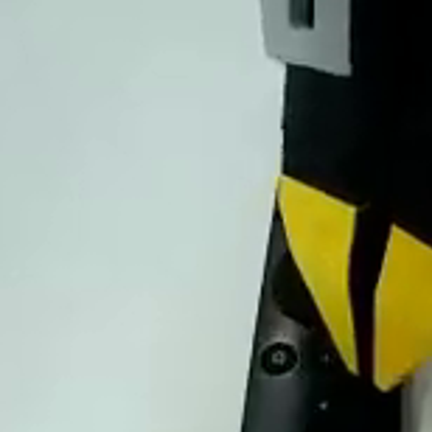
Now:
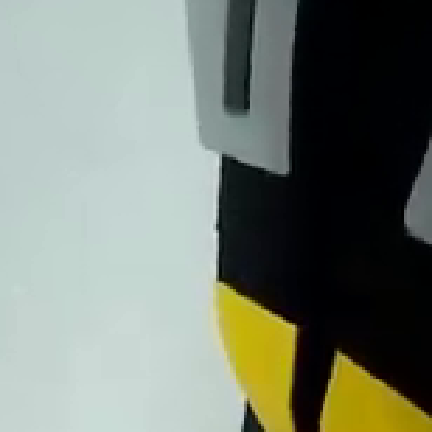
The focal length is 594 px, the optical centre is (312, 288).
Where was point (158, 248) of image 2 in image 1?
[166, 222]
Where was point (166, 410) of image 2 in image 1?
[174, 384]
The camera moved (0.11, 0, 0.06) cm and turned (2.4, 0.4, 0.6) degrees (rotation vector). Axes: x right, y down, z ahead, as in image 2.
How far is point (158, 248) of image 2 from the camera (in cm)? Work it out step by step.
Match in image 1: (166, 222)
Lens distortion: small
Corrected for the turn = (166, 222) rotated by (-2.4, -0.4, -0.6) degrees = (162, 249)
Parallax in x = 162 - 158 = 4 px, too small to triangulate
Estimated depth ~ 18.7 cm
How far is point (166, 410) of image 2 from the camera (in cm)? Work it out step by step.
Match in image 1: (174, 384)
Lens distortion: too large to triangulate
Estimated depth ~ 15.4 cm
